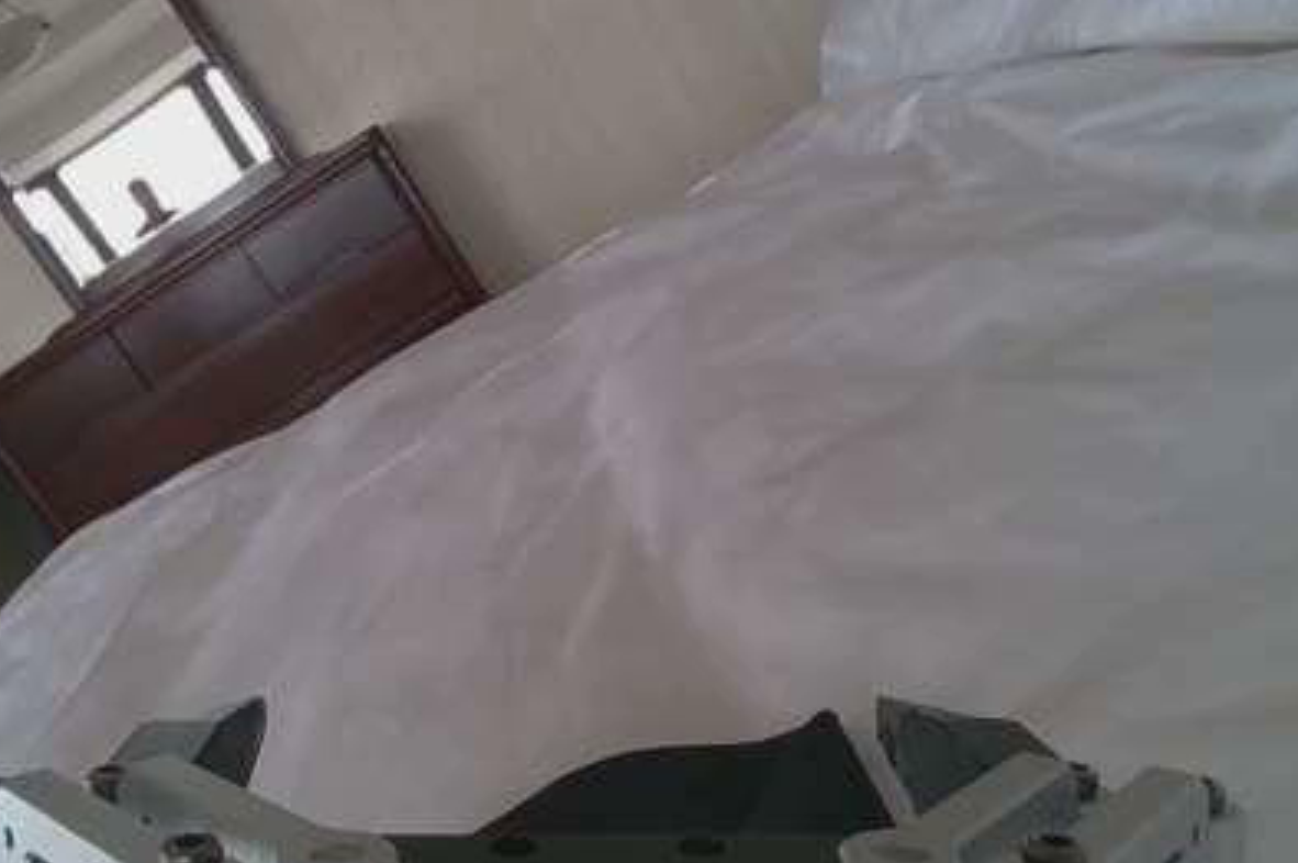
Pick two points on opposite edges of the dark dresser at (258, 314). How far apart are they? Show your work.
True size ≈ 112.2 cm
Edges: (10, 469), (427, 210)
Apparent size = √((427 − 10)² + (469 − 210)²) = 491 px
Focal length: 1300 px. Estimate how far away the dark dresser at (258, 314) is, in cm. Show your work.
Distance from the camera = focal length × true size / apparent size = 1300 × 112.2 / 491 = 297.1 cm
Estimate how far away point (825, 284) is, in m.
0.674
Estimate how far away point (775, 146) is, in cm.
138.8
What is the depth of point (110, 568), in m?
1.233
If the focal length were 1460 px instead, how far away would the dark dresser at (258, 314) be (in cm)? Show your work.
Distance from the camera = focal length × true size / apparent size = 1460 × 112.2 / 491 = 333.6 cm
